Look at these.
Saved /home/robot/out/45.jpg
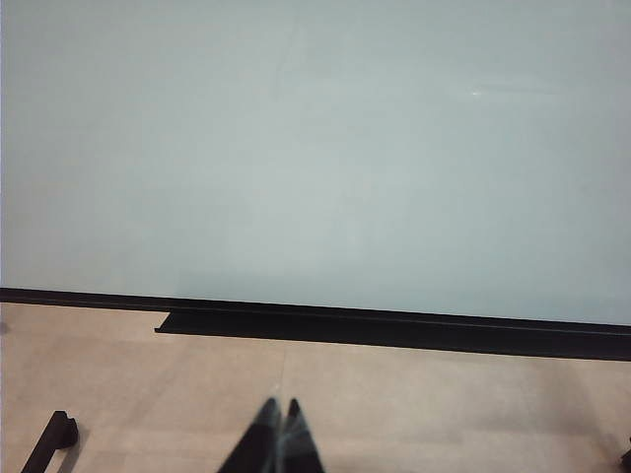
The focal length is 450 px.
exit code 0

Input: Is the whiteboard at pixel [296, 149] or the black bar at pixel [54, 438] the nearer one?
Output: the black bar
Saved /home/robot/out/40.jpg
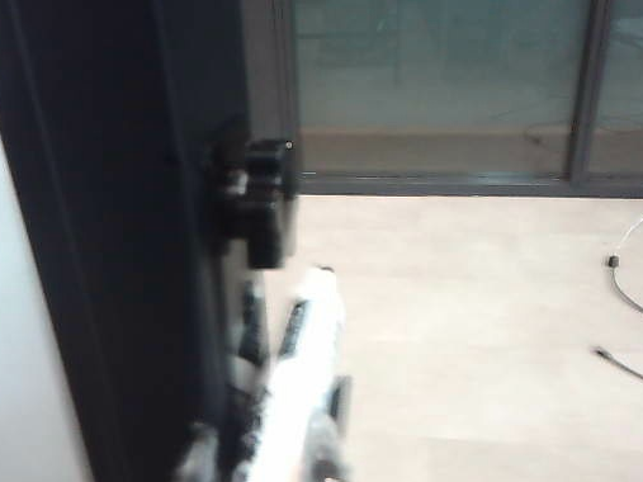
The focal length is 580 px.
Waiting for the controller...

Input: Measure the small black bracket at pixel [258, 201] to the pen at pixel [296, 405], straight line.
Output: 1.9 inches
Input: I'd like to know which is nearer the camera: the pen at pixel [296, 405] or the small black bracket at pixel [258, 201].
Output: the small black bracket
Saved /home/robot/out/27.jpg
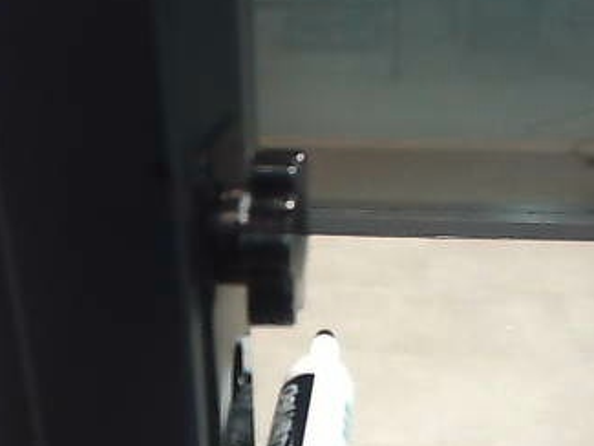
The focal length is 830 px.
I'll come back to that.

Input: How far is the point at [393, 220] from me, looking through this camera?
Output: 89.5 inches
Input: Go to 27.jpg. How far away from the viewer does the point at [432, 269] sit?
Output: 83.5 inches
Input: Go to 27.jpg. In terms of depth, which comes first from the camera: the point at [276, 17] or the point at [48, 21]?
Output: the point at [48, 21]
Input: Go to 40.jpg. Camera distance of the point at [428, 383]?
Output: 53.1 inches
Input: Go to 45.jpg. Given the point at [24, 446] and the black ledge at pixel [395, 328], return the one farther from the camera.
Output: the black ledge at pixel [395, 328]
